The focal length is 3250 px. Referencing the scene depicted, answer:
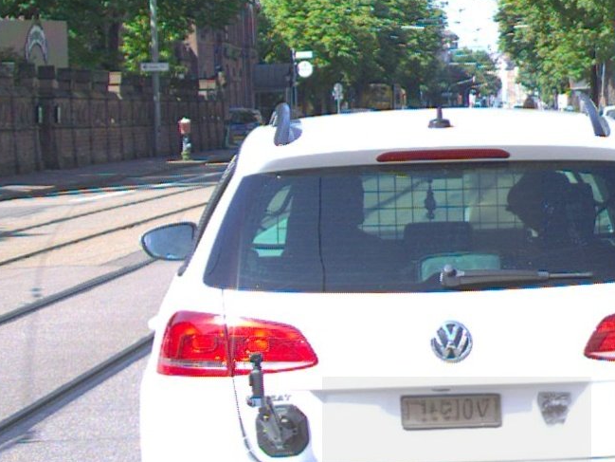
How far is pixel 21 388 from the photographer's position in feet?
59.0

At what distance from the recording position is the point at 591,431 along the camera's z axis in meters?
8.08

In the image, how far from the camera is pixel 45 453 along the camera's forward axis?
14396 mm

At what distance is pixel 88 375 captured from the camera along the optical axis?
61.0ft

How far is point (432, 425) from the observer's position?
8.02m

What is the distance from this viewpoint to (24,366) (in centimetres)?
1943

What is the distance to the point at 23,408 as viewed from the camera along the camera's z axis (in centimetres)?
1665
